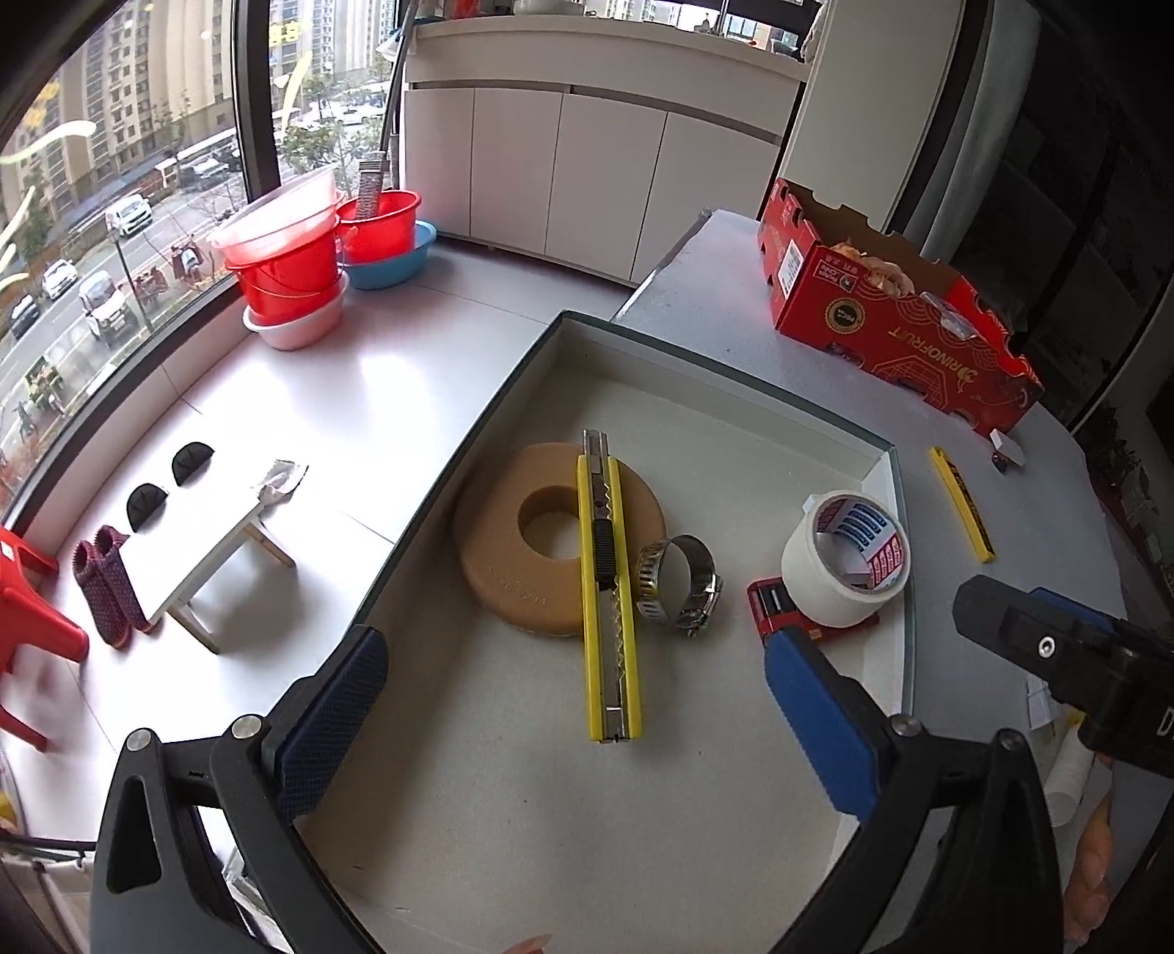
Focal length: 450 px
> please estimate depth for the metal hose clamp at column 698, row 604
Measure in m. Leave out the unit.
0.170
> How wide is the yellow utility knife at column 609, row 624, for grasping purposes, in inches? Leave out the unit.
0.7
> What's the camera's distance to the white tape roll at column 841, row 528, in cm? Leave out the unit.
18.3
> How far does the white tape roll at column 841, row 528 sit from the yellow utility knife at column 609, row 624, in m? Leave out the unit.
0.121
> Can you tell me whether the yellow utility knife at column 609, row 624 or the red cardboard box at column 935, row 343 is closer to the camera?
yellow utility knife
